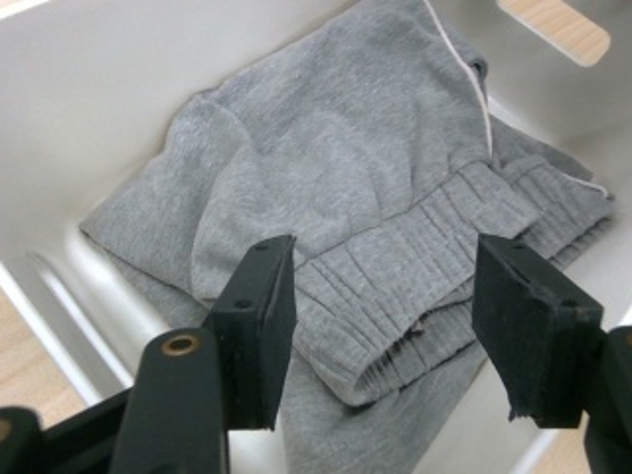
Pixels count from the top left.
How distant is the surface at x=512, y=273 from the grey garment at pixel x=368, y=198 (meters)? A rough figure will do. Answer: 0.11 m.
Could you estimate how far the surface at x=423, y=269 is from the camera (meters)? A rough figure will do. Answer: 0.18 m.
I'd like to know the distance between the surface at x=401, y=176 and the surface at x=245, y=180. Measure in meters. A rough figure will do. Answer: 0.07 m.
What's the distance from my viewpoint to the surface at x=401, y=176 (meters)? A rough figure will do. Answer: 0.20 m.
The surface at x=581, y=79 is how far from the surface at x=287, y=411 (meters)? A rough figure will do. Answer: 0.24 m.
Which is farther from the spot the photo was taken from, the grey garment at pixel x=368, y=198 or the surface at x=581, y=79? Answer: The surface at x=581, y=79.
the depth at the surface at x=50, y=91 (meters)? A rough figure will do. Answer: 0.17 m.
